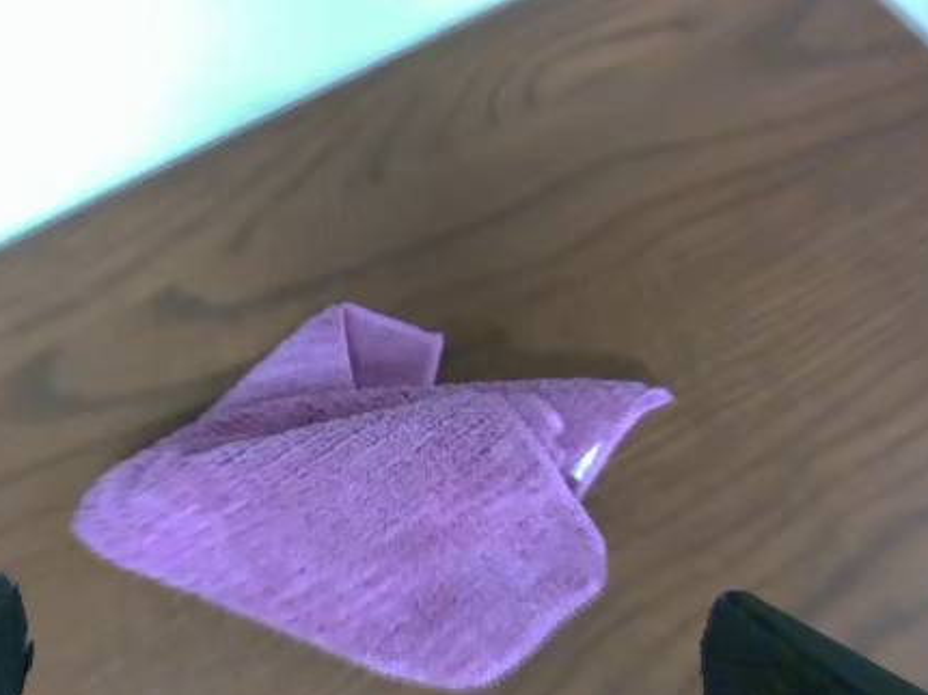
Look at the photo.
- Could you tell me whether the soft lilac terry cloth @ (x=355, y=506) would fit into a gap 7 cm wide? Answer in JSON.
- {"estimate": false}
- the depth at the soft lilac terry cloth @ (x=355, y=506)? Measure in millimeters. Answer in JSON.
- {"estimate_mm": 241}
